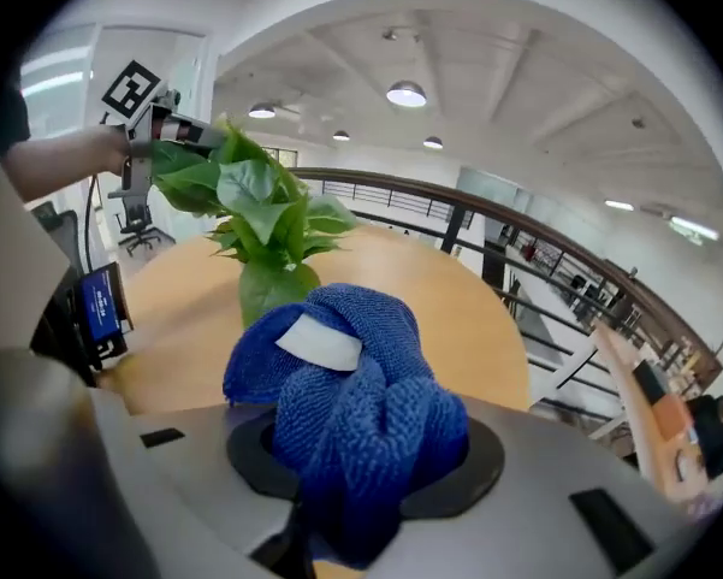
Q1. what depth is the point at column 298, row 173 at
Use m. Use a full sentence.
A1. The camera is separated from the point at column 298, row 173 by 1.046 m.

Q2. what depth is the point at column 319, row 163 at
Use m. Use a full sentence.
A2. The camera is separated from the point at column 319, row 163 by 6.117 m.

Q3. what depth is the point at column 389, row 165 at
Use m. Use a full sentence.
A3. The camera is separated from the point at column 389, row 165 by 5.460 m.

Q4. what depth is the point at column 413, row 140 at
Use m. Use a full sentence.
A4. The camera is separated from the point at column 413, row 140 by 4.713 m.

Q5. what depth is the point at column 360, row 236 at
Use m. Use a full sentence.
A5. The camera is separated from the point at column 360, row 236 by 0.707 m.

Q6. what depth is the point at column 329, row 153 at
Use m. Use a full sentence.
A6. The camera is separated from the point at column 329, row 153 by 5.799 m.

